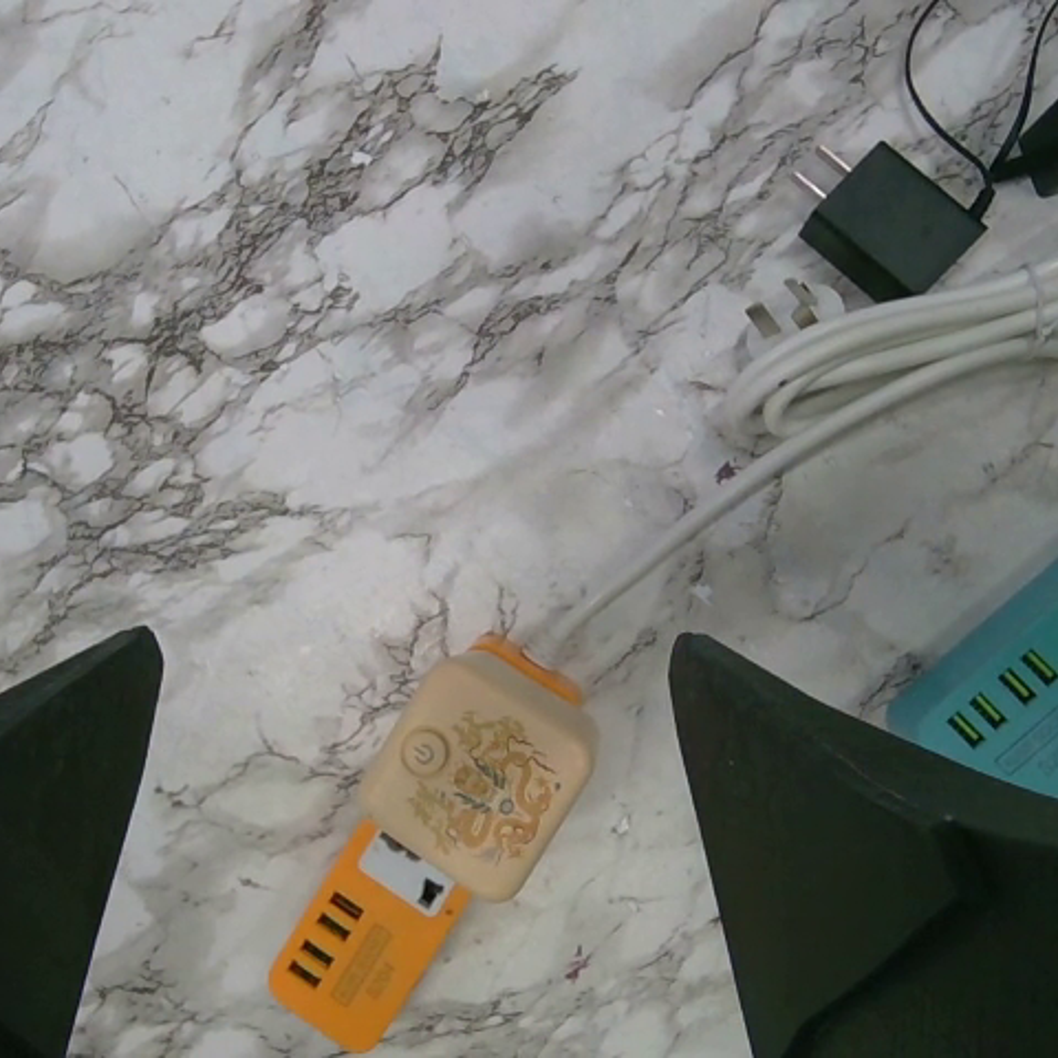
Q1. Calling sorted(objects, key=lambda o: o.y) on pixel coordinates with y pointing down, which is first, the black plug adapter located at (893, 232) or the yellow cube adapter located at (477, 776)?
A1. the black plug adapter

Q2. From the camera's view, which of right or left makes the statement 'the yellow cube adapter located at (477, 776) lies to the ___ of the black plug adapter located at (893, 232)' true?
A2. left

Q3. Turned upside down by a half turn, would the image show the black plug adapter located at (893, 232) in its right half?
A3. no

